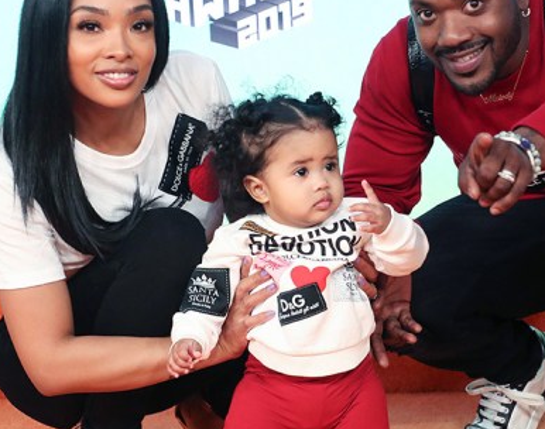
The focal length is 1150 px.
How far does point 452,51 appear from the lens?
196 centimetres

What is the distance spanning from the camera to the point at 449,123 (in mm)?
2157

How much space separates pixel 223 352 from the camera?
1810 mm

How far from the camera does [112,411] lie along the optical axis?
1972 mm

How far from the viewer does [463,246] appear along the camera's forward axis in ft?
7.38

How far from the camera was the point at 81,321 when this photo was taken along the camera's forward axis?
2.01 m

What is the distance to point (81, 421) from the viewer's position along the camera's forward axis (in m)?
2.10

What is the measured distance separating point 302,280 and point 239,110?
0.28m

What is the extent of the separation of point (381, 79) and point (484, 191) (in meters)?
0.69

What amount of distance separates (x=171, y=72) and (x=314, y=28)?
2.74 feet

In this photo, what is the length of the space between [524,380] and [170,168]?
0.85 meters

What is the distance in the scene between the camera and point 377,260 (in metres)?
1.82

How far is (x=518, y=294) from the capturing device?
225cm

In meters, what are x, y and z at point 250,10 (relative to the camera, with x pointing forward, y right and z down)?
(2.90, -0.05, -0.51)

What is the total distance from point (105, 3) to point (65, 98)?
0.56 feet

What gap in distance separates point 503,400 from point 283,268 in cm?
77

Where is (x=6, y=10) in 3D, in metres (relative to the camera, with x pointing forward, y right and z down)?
(2.97, -0.67, -0.51)

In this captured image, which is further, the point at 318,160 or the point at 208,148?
the point at 208,148

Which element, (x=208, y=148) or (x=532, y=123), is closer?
(x=532, y=123)

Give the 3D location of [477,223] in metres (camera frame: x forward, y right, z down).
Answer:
(2.26, 0.41, 0.02)

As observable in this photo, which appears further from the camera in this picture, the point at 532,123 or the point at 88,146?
the point at 88,146
